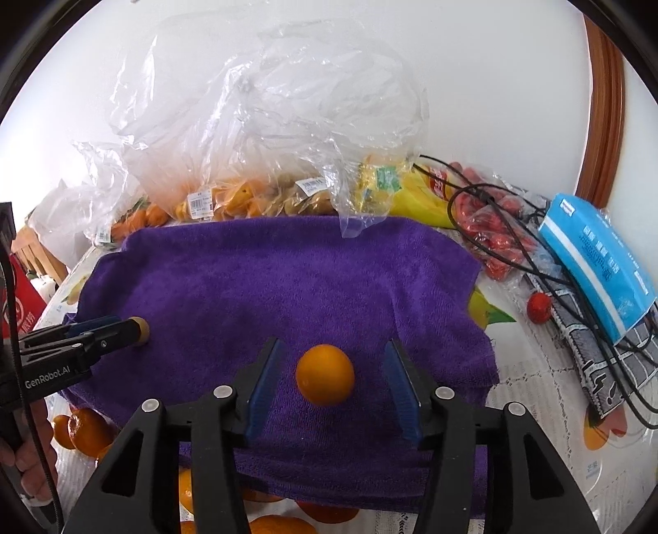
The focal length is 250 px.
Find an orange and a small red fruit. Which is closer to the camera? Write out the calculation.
Orange: at (325, 371), depth ≈ 12.3 cm
Small red fruit: at (540, 304), depth ≈ 16.1 cm
Compare the depths: 12.3 < 16.1
Closer to the camera: orange
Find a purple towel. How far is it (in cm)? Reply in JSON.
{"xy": [213, 290], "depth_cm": 21.4}
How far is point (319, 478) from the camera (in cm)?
8.2
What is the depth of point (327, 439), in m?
0.121
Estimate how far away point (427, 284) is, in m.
0.165
